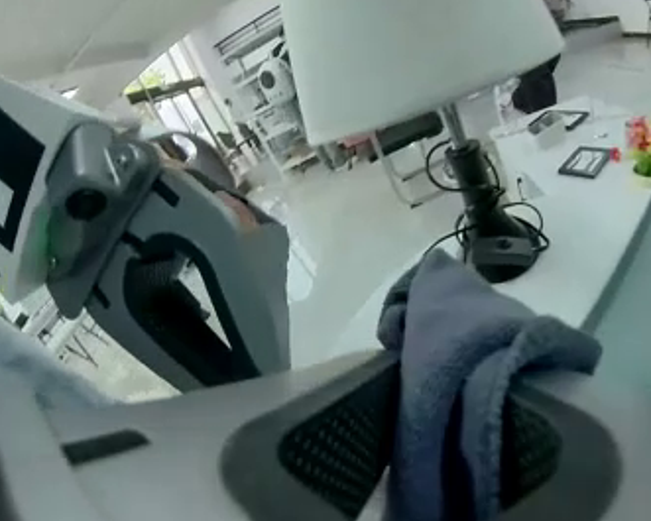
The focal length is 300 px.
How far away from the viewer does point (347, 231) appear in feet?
6.898

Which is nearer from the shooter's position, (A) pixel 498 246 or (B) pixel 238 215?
(B) pixel 238 215

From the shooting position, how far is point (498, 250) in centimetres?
23.5

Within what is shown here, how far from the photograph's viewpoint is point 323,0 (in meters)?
0.131

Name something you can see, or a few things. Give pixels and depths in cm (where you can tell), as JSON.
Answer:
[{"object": "cloth", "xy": [459, 398], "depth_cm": 7.6}, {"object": "cable", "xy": [539, 232]}]

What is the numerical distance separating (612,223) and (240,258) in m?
0.330

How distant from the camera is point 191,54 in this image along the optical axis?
153.38 inches

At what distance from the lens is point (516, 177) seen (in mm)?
915

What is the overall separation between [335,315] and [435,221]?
2.514 feet

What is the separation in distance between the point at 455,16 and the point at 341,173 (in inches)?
120.46

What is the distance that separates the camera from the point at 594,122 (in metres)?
0.637

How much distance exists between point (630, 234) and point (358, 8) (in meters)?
0.305

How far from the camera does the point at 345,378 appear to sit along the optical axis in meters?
0.084

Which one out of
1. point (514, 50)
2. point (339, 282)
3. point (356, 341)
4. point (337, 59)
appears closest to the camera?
point (514, 50)

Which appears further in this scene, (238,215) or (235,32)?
(235,32)

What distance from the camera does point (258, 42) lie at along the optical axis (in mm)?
3394

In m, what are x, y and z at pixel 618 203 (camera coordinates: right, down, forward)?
(0.311, -0.050, 0.215)

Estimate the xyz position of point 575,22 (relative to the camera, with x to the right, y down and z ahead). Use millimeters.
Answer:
(3117, -3127, 2171)
